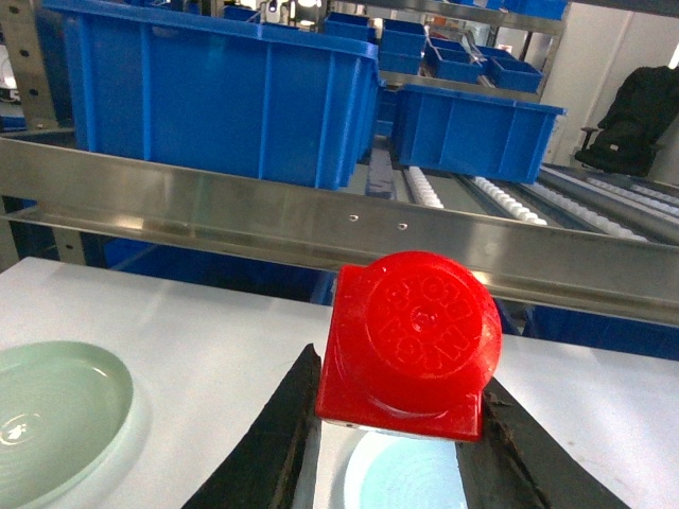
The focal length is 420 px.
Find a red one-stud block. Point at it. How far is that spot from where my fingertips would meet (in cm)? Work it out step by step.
Where the fingertips would meet: pixel (383, 358), depth ≈ 10.1 cm
Red one-stud block: pixel (416, 336), depth ≈ 7.2 cm
Forward = object depth - fingertip depth = 7.2 - 10.1 = -2.9 cm
Right of the fingertips ≈ 0.3 cm
Down from the fingertips ≈ -1.0 cm
Straight-line distance = sqrt(forward^2 + right^2 + down^2) = sqrt((-2.9)^2 + 0.3^2 + (-1.0)^2) = 3.1 cm
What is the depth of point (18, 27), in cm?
54.5
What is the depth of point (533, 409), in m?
0.487
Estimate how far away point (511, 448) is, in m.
0.068
